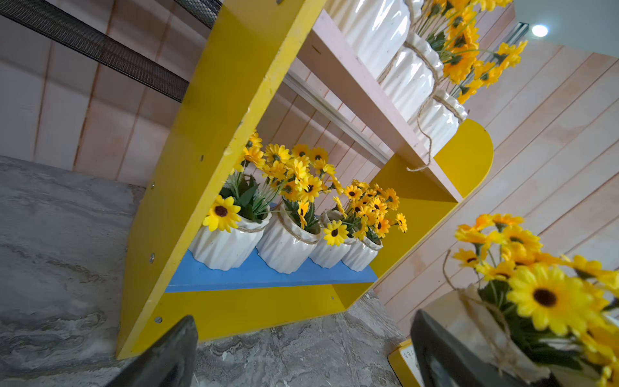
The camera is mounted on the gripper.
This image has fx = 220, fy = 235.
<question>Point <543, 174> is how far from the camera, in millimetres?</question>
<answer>648</answer>
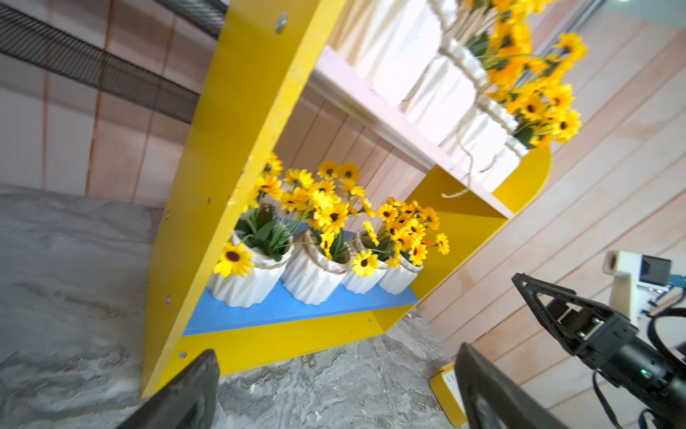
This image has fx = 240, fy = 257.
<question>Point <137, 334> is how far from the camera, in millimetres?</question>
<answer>334</answer>
